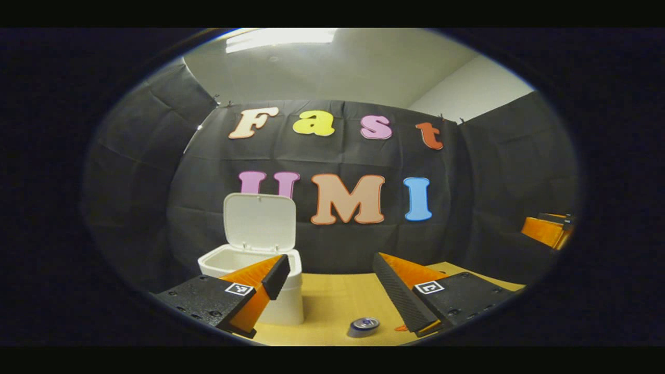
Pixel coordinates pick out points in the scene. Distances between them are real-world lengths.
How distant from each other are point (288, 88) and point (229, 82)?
93.4 cm

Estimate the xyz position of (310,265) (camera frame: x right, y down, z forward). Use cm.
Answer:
(-10.8, 43.2, 70.6)

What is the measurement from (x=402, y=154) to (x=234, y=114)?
109.7 centimetres

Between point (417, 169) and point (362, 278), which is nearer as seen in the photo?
point (362, 278)

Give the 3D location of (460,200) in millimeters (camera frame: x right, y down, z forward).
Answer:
(735, 82, 730)

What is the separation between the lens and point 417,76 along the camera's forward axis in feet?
4.843

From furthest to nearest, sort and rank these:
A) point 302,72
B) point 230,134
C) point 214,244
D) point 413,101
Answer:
point 413,101, point 302,72, point 230,134, point 214,244

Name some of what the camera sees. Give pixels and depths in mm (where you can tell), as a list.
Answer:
- pop can (363, 326)
- small orange scrap (400, 328)
- wooden bench (332, 307): 419 mm
- white garbage bin (288, 291): 238 mm

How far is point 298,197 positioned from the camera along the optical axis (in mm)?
752

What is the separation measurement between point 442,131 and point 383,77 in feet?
4.778

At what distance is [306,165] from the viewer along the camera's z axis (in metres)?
0.786

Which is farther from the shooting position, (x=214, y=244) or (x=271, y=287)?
(x=214, y=244)

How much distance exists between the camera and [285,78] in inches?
65.29

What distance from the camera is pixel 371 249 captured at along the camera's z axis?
736 millimetres

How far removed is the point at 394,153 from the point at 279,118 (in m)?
0.696

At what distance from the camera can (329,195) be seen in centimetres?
76.1

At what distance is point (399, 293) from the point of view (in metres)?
0.073

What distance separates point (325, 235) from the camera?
2.411ft
